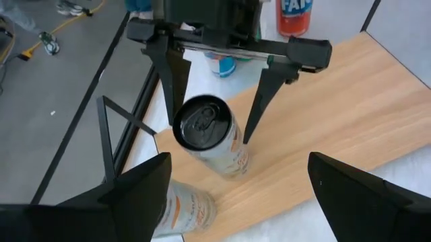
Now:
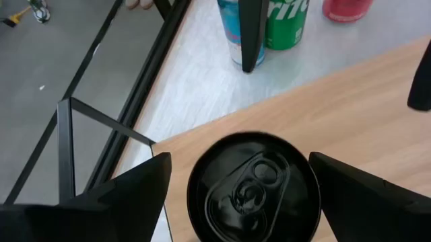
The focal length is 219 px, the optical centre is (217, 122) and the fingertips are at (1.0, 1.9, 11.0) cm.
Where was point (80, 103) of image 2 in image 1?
[107, 99]
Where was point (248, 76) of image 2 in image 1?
[224, 81]
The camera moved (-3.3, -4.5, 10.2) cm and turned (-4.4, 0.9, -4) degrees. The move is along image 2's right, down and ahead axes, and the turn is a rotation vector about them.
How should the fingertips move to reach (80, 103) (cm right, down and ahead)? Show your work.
In image 1: (107, 99)
Lens distortion: small
Without the rotation = (107, 99) rotated by (4.4, -0.9, 4) degrees = (104, 74)
Disparity in y = 74 − 103 = -29 px
Pixels from centre = 74 − 122 = -48 px
Depth = (focal length × move down − pixels from centre × move ahead) / disparity = (219 × (-4.5) − (-48) × 10.2) / (-29) = (-985.5 − (-489.6)) / (-29) = -495.9 / (-29) = 17.1 cm
Right of the camera ≈ -10.8 cm
Down from the camera ≈ -1.6 cm
From the fingertips = (right, down, depth) − fingertips = (-10.8, -1.6, 17.1) − (1.0, 1.9, 11.0) = (-11.8, -3.5, 6.1) cm
Between the fingers? no
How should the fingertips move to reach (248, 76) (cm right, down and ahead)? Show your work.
In image 1: (224, 81)
Lens distortion: small
Without the rotation = (224, 81) rotated by (4.4, -0.9, 4) degrees = (224, 64)
Disparity in x = 224 − 248 = -24 px
Pixels from centre = 224 − 217 = 7 px
Depth = (focal length × move right − pixels from centre × move ahead) / disparity = (219 × (-3.3) − 7 × 10.2) / (-24) = (-722.7 − 71.4) / (-24) = -794.1 / (-24) = 33.1 cm
Right of the camera ≈ 4.8 cm
Down from the camera ≈ -7.1 cm
From the fingertips = (right, down, depth) − fingertips = (4.8, -7.1, 33.1) − (1.0, 1.9, 11.0) = (3.8, -9.0, 22.1) cm
Between the fingers? no
